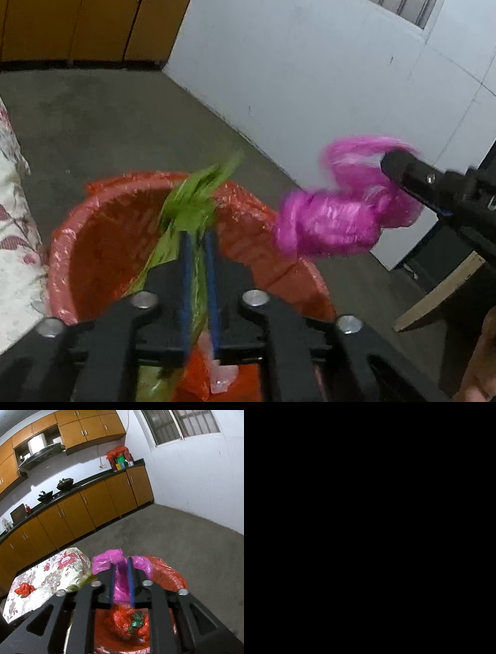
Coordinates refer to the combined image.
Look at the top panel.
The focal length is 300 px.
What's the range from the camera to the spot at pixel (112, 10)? About 135.0 cm.
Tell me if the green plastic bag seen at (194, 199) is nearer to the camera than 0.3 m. Yes.
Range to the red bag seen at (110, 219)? About 27.6 cm.
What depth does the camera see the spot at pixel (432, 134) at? About 111.4 cm.
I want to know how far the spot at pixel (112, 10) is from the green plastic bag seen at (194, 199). About 178.0 cm.
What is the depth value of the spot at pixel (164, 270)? About 9.3 cm.
